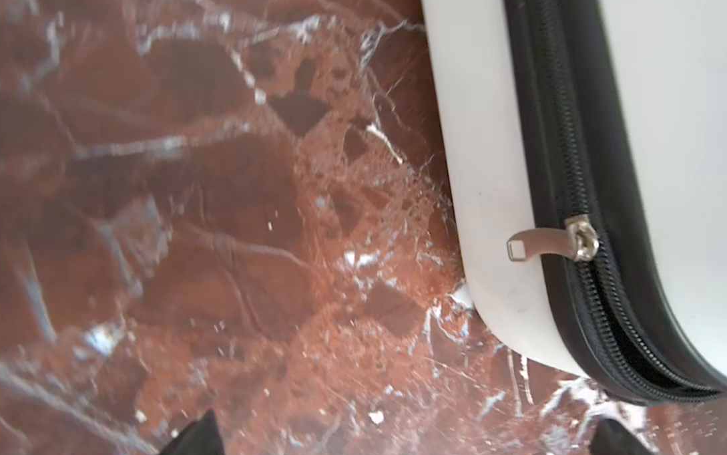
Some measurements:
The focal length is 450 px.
The spot at (93, 248) appears at a camera distance of 20.0 centimetres.
The spot at (467, 403) appears at a camera distance of 24.4 centimetres.
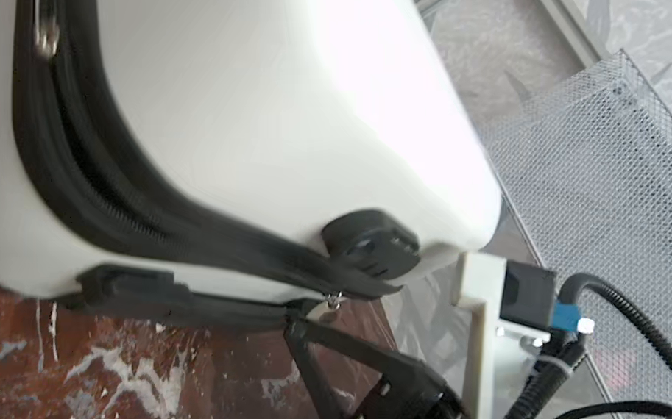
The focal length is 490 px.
The spot at (370, 287) appears at a camera distance of 28.8 centimetres.
The spot at (135, 252) appears at a camera distance of 20.2 centimetres.
